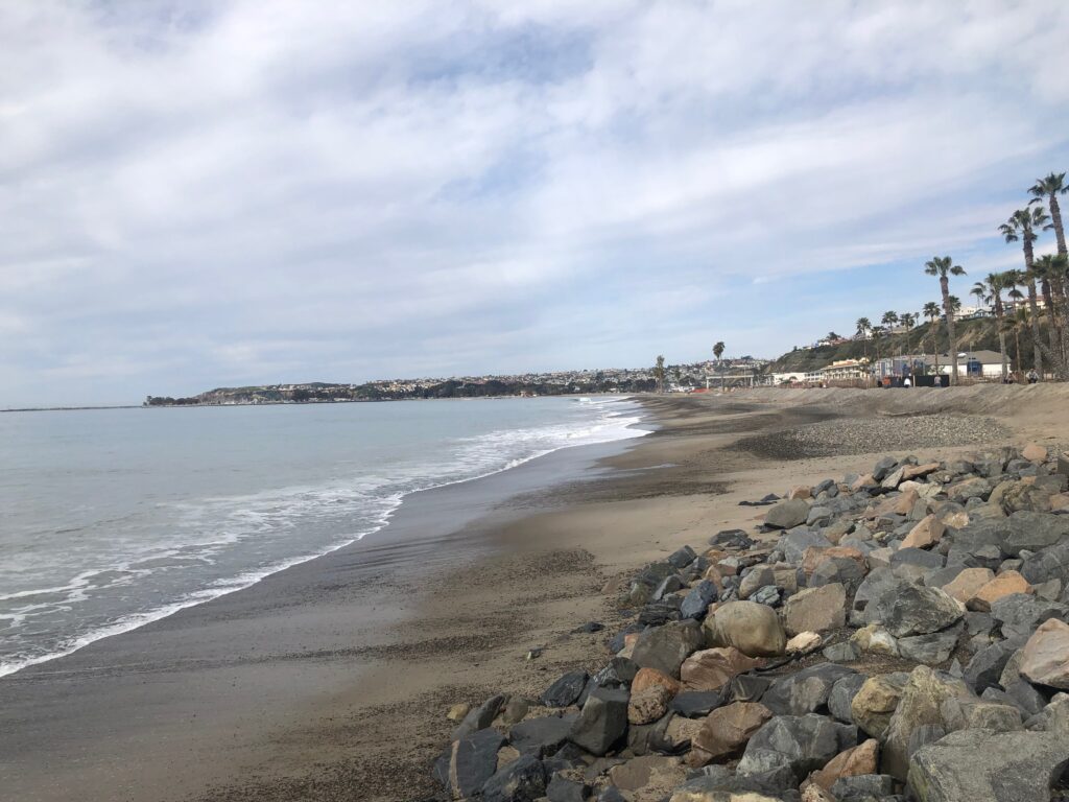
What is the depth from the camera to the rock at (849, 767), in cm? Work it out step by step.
Opposite edges: (810, 781), (879, 747)
Physical span parallel to the image plane: about 36.7 cm
Span in pixels = sqrt((879 - 810)^2 + (781 - 747)^2) = 77 px
Focal length: about 740 px
Depth = focal length * physical span / span in pixels = 740 * 36.7 / 77 = 352.7 cm
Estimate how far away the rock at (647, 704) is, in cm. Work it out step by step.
Opposite edges: (627, 706), (669, 706)
Physical span parallel to the image plane: about 27.2 cm
Span in pixels = 669 - 627 = 42 px
Depth = focal length * physical span / span in pixels = 740 * 27.2 / 42 = 479.2 cm
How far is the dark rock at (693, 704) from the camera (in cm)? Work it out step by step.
Opposite edges: (671, 704), (721, 702)
Physical span parallel to the image plane: about 32.8 cm
Span in pixels = sqrt((721 - 671)^2 + (704 - 702)^2) = 50 px
Depth = focal length * physical span / span in pixels = 740 * 32.8 / 50 = 485.4 cm
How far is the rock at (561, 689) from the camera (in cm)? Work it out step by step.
Opposite edges: (549, 707), (585, 671)
Physical span parallel to the image plane: about 38.4 cm
Span in pixels = sqrt((585 - 549)^2 + (707 - 671)^2) = 51 px
Depth = focal length * physical span / span in pixels = 740 * 38.4 / 51 = 557.2 cm
